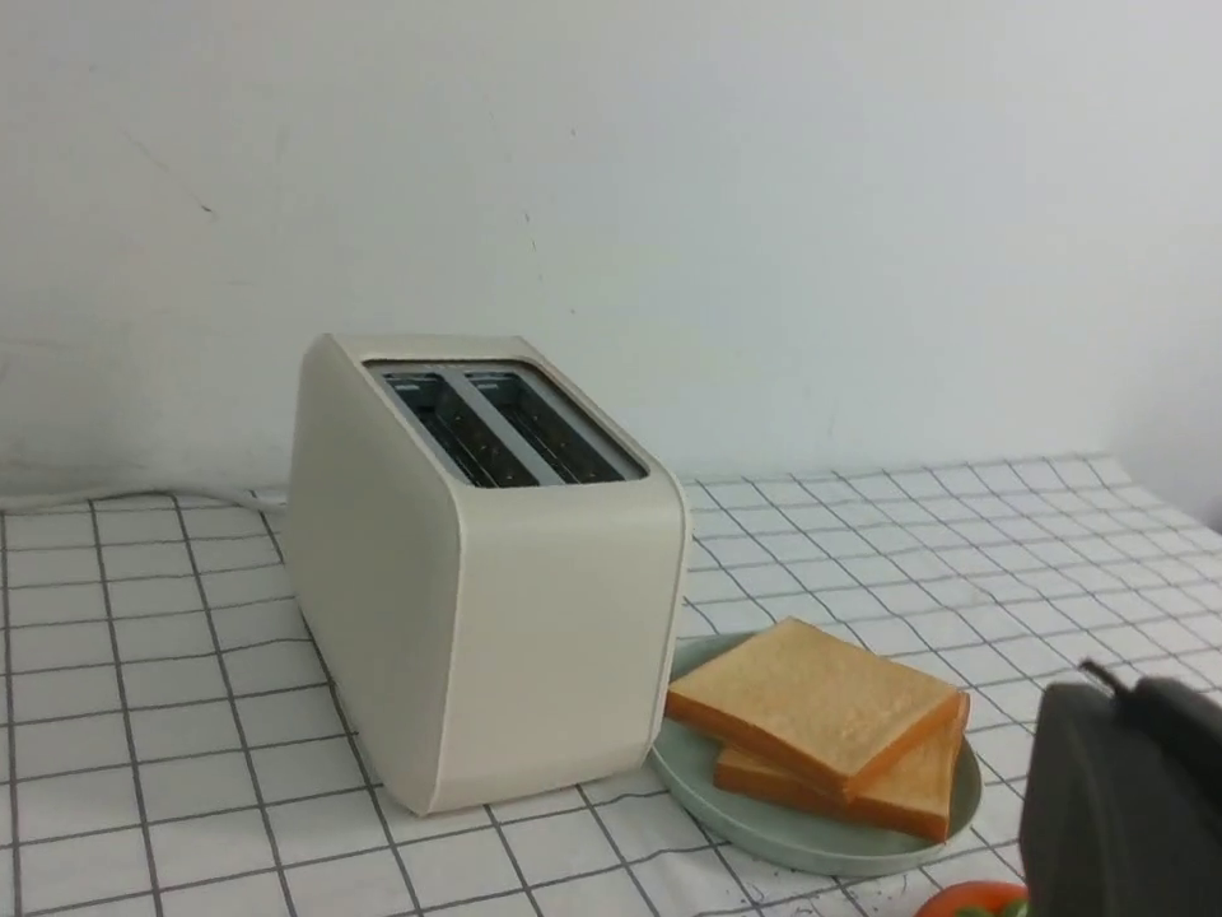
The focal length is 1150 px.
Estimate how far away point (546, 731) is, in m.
0.508
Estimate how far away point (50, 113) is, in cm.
63.2
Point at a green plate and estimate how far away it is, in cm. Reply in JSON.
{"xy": [803, 842], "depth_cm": 54.5}
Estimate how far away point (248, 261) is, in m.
0.714
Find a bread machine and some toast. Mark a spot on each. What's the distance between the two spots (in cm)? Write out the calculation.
Bread machine: at (486, 524), depth ~ 45.5 cm
Toast: at (797, 698), depth ~ 59.2 cm
Offset across the image ~ 16.9 cm
Depth offset = 59.2 - 45.5 = 13.7 cm
Straight-line distance = sqrt(offset across the image**2 + depth offset**2) = sqrt(16.9**2 + 13.7**2) = 21.8 cm
